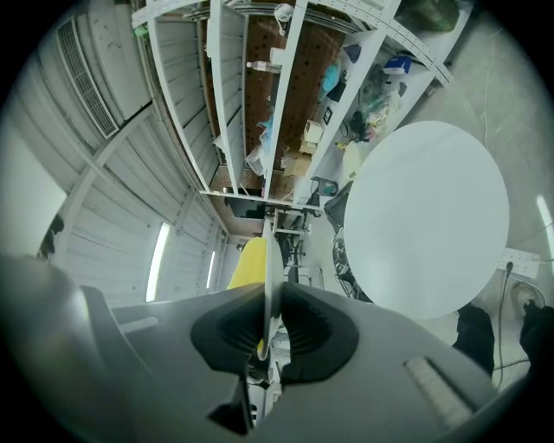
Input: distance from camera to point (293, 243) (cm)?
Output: Its depth is about 329.1 cm.
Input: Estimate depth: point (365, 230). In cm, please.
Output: Estimated at 37.1 cm.
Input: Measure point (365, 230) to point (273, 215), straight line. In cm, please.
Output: Roughly 270.4 cm in a straight line.
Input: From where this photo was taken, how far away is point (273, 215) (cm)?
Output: It's about 304.3 cm away.
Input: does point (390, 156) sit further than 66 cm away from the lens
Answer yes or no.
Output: No
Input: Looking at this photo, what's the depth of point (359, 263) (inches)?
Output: It's roughly 14.6 in from the lens.
